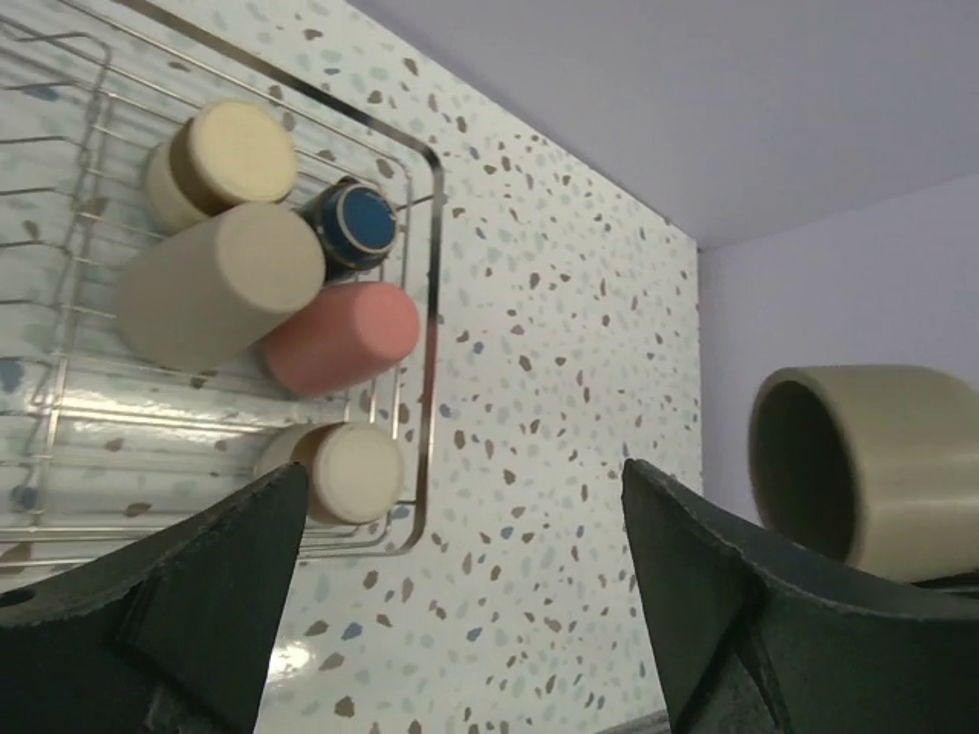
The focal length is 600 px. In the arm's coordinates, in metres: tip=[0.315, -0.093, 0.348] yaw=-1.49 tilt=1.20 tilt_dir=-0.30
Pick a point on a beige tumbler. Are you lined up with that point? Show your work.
Beige tumbler: pixel (861, 450)
Spot straight below the gripper: (120, 485)
Offset right in the picture ≈ 0.071 m
Offset up in the picture ≈ 0.004 m
Picture right, in the arm's axes = (cos(yaw), sin(yaw)) = (cos(-1.49), sin(-1.49)) = (0.081, -0.997)
Picture up, in the arm's axes = (-sin(yaw), cos(yaw)) = (0.997, 0.081)
Move = offset right × picture right + offset up × picture up = 0.071 × (0.081, -0.997) + 0.004 × (0.997, 0.081) = (0.010, -0.070) m
Target = tip + move = (0.315, -0.093) + (0.010, -0.070) = (0.325, -0.163) m
Distance to move = √(0.010² + (-0.070)²) = 0.071 m
Lined up (within 0.02 m)? 0.071 ≥ 0.02, so no
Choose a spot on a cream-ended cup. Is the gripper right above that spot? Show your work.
Cream-ended cup: pixel (352, 459)
Spot straight below the gripper: (120, 485)
Offset right in the picture ≈ 0.101 m
Offset up in the picture ≈ 0.017 m
Picture right, in the arm's axes = (cos(yaw), sin(yaw)) = (cos(-1.49), sin(-1.49)) = (0.081, -0.997)
Picture up, in the arm's axes = (-sin(yaw), cos(yaw)) = (0.997, 0.081)
Move = offset right × picture right + offset up × picture up = 0.101 × (0.081, -0.997) + 0.017 × (0.997, 0.081) = (0.025, -0.099) m
Target = tip + move = (0.315, -0.093) + (0.025, -0.099) = (0.340, -0.192) m
Distance to move = √(0.025² + (-0.099)²) = 0.102 m
Lined up (within 0.02 m)? 0.102 ≥ 0.02, so no
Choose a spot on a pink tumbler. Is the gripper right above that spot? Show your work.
Pink tumbler: pixel (358, 329)
Spot straight below the gripper: (120, 485)
Offset right in the picture ≈ 0.089 m
Offset up in the picture ≈ 0.095 m
Picture right, in the arm's axes = (cos(yaw), sin(yaw)) = (cos(-1.49), sin(-1.49)) = (0.081, -0.997)
Picture up, in the arm's axes = (-sin(yaw), cos(yaw)) = (0.997, 0.081)
Move = offset right × picture right + offset up × picture up = 0.089 × (0.081, -0.997) + 0.095 × (0.997, 0.081) = (0.102, -0.081) m
Target = tip + move = (0.315, -0.093) + (0.102, -0.081) = (0.417, -0.174) m
Distance to move = √(0.102² + (-0.081)²) = 0.130 m
Lined up (within 0.02 m)? 0.130 ≥ 0.02, so no
